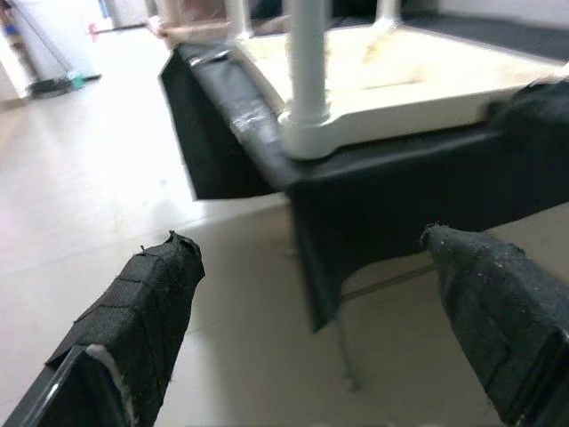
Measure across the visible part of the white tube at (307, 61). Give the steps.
Real size ≈ 3.1 cm
Opposite edges: (290, 61), (325, 61)
Size in pixels = 325 - 290 = 35 px
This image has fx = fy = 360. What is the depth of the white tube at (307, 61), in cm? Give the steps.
Depth = focal length × real size / size in pixels = 360 × 3.1 / 35 = 31.9 cm
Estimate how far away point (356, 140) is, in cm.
37.8
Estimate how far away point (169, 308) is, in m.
0.079
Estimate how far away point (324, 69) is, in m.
0.321
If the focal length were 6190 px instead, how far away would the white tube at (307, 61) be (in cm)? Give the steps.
Depth = focal length × real size / size in pixels = 6190 × 3.1 / 35 = 548.3 cm
